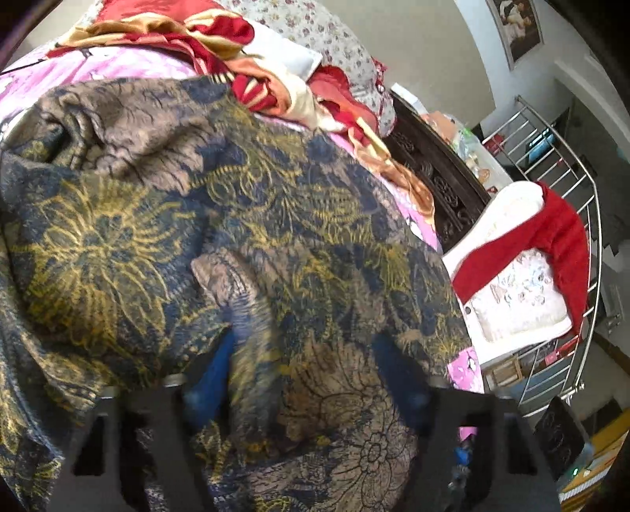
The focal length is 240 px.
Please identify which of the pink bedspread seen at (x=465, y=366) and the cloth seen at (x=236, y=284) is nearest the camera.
In this photo, of the pink bedspread seen at (x=465, y=366) and the cloth seen at (x=236, y=284), the one closer to the camera is the cloth.
